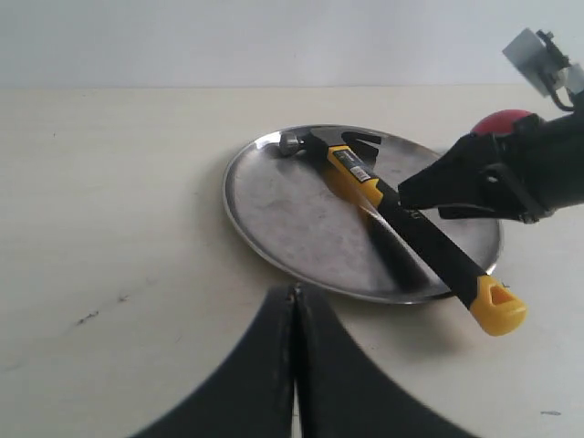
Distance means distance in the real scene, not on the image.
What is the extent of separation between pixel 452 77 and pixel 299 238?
451 mm

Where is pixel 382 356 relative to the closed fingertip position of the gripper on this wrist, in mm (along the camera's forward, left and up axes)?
(184, -60, -74)

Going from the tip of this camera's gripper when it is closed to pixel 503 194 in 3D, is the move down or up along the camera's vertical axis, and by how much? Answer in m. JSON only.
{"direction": "up", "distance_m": 0.034}

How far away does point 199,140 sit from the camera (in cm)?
49.6

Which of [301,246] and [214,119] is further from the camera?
[214,119]

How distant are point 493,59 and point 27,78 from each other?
645 mm

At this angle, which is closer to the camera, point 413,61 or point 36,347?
point 36,347

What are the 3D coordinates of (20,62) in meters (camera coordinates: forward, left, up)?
(0.527, 0.314, 0.158)

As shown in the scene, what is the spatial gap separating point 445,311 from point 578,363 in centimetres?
9.3

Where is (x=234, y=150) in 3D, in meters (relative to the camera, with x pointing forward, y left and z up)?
(0.489, 0.060, 0.053)

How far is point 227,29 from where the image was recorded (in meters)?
0.563

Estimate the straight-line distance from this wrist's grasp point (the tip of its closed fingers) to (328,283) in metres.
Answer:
0.231

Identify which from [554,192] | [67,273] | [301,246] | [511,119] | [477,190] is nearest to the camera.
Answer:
[554,192]

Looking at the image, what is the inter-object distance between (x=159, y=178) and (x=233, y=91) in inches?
8.49

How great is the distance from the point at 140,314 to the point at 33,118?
12.06 inches

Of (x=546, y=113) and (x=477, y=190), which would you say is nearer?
(x=477, y=190)

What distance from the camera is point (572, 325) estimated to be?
1.132ft

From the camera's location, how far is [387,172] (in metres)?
0.481

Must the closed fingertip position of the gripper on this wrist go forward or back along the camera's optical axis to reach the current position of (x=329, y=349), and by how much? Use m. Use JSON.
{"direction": "back", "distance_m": 0.036}

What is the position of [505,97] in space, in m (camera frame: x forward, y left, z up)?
(0.689, -0.328, 0.155)

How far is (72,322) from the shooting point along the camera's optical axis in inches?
11.71

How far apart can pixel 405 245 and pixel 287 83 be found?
32.9 cm

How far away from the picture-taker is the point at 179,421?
0.202 ft

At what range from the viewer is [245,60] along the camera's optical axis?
59.5 centimetres

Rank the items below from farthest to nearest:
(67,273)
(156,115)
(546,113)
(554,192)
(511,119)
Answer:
(546,113), (156,115), (511,119), (67,273), (554,192)

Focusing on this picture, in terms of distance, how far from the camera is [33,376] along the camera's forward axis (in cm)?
26.6

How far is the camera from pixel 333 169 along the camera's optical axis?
47.5 cm
